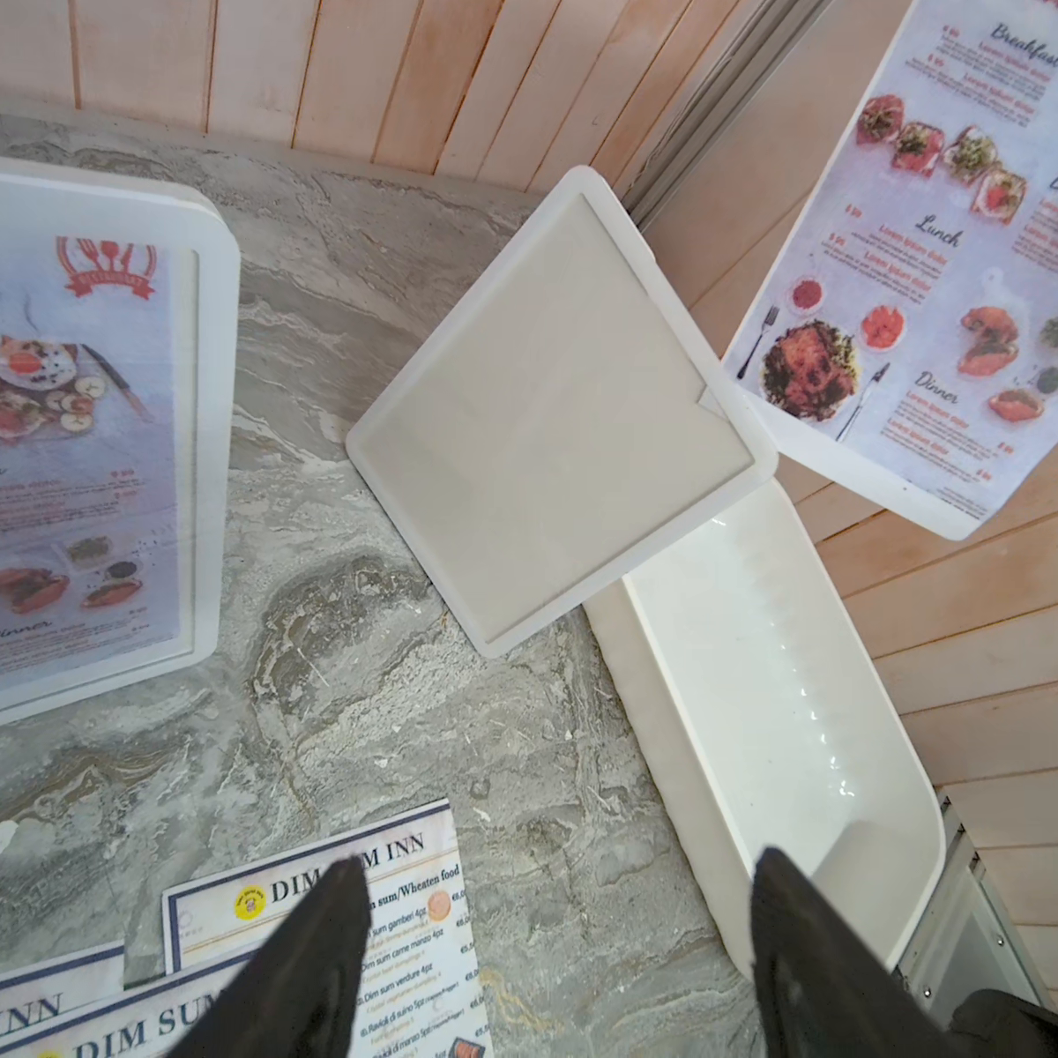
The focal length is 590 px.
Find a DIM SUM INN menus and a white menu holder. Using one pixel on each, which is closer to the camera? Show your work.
DIM SUM INN menus: pixel (928, 343), depth ≈ 24.4 cm
White menu holder: pixel (540, 453), depth ≈ 31.7 cm
Compare the depths: 24.4 < 31.7
Closer: DIM SUM INN menus
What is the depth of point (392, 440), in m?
0.361
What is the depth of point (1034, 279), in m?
0.230
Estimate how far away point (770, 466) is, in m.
0.274
